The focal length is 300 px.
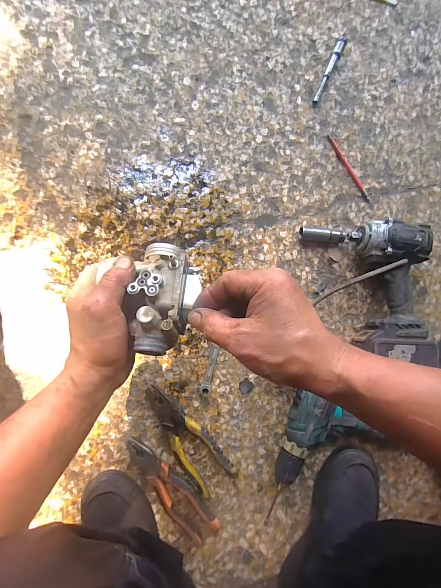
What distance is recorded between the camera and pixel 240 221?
0.533m

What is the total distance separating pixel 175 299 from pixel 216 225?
28.5cm

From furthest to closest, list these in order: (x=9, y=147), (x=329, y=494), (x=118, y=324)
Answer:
(x=9, y=147) > (x=329, y=494) > (x=118, y=324)

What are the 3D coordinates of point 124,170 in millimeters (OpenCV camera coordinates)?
(-168, -215, 522)

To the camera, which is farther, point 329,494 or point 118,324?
point 329,494

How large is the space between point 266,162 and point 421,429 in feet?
1.581

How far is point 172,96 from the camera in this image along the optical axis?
0.538 m

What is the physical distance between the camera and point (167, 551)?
15.44 inches

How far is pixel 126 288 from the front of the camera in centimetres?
27.5

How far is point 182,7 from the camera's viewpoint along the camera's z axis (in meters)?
0.550

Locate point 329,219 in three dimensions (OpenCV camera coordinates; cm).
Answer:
(19.9, -13.6, 54.6)

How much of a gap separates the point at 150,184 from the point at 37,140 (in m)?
0.202

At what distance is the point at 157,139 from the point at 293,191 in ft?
0.852

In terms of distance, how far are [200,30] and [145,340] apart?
59.5 centimetres

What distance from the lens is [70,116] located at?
1.706ft

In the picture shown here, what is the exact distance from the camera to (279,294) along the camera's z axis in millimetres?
216

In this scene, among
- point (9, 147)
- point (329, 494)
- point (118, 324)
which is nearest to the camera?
point (118, 324)

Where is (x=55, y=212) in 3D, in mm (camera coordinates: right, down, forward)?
(-280, -138, 508)

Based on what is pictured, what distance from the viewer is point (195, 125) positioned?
53.8 centimetres

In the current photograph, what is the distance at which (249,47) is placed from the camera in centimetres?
55.6

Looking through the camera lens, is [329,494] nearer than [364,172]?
Yes

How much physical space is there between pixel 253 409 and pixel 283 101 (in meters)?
0.557

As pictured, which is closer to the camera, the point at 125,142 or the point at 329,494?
the point at 329,494
